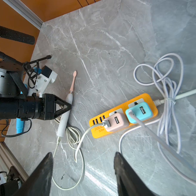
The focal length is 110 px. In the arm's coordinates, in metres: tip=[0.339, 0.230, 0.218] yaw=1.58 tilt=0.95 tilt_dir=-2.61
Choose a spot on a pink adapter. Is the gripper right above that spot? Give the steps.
Pink adapter: at (116, 121)
Where the gripper would land: (134, 144)
Error right in the picture ~ -0.015 m
Error up in the picture ~ 0.043 m
Picture right, in the arm's axes = (cos(yaw), sin(yaw)) = (cos(1.58), sin(1.58)) = (-0.009, 1.000)
Picture up, in the arm's axes = (-sin(yaw), cos(yaw)) = (-1.000, -0.009)
Move = error right * picture right + error up * picture up = -0.015 * (-0.009, 1.000) + 0.043 * (-1.000, -0.009) = (-0.043, -0.015) m
Target = tip + move = (0.339, 0.230) + (-0.043, -0.015) = (0.296, 0.215) m
Distance to move = sqrt((-0.043)**2 + (-0.015)**2) = 0.046 m
Lined up (within 0.02 m)? 0.046 >= 0.02, so no
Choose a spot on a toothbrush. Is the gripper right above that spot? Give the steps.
Toothbrush: at (64, 117)
Where the gripper would land: (134, 144)
Error right in the picture ~ -0.208 m
Error up in the picture ~ 0.070 m
Picture right, in the arm's axes = (cos(yaw), sin(yaw)) = (cos(1.58), sin(1.58)) = (-0.009, 1.000)
Picture up, in the arm's axes = (-sin(yaw), cos(yaw)) = (-1.000, -0.009)
Move = error right * picture right + error up * picture up = -0.208 * (-0.009, 1.000) + 0.070 * (-1.000, -0.009) = (-0.068, -0.209) m
Target = tip + move = (0.339, 0.230) + (-0.068, -0.209) = (0.271, 0.021) m
Distance to move = sqrt((-0.068)**2 + (-0.209)**2) = 0.220 m
Lined up (within 0.02 m)? 0.220 >= 0.02, so no
